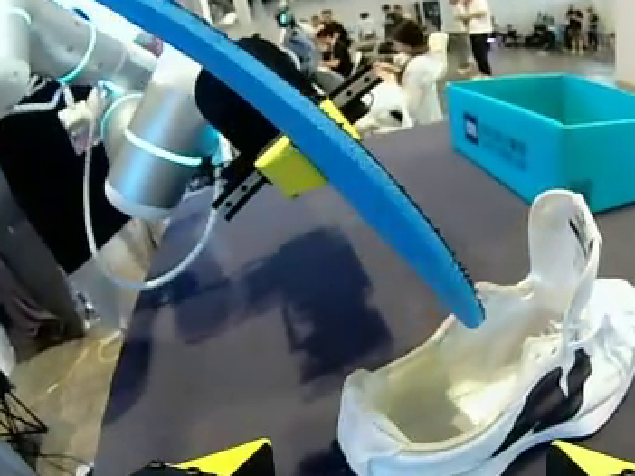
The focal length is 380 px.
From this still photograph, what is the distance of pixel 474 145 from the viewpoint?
0.637 m

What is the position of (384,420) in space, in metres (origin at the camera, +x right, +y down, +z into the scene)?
(0.031, 0.090, 0.171)

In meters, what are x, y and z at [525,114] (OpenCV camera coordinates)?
(0.267, -0.180, 0.444)

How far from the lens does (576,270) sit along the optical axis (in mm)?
194

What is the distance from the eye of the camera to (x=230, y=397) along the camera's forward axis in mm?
361

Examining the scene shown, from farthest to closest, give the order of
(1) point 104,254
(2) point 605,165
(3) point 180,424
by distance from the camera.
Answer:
(1) point 104,254, (2) point 605,165, (3) point 180,424

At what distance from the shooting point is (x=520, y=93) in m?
0.703

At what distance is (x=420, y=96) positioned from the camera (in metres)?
1.938

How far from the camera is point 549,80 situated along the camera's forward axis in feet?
2.234

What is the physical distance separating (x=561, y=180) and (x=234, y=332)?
452 mm

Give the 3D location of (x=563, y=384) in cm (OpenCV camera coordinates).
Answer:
(15.6, 9.1, 19.3)

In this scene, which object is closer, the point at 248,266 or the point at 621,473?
the point at 621,473

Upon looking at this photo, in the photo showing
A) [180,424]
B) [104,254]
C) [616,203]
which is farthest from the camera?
[104,254]

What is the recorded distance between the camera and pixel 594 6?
4.518 meters

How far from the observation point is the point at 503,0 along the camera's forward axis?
531.0cm

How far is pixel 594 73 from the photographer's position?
4318 mm

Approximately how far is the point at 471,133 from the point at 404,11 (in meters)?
6.819

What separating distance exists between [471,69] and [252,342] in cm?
535.1

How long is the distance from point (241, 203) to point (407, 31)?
2106 millimetres

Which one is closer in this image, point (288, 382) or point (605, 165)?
point (288, 382)

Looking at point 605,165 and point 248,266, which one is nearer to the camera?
point 605,165

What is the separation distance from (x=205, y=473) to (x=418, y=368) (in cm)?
18.7

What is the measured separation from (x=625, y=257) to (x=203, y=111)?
0.463 metres
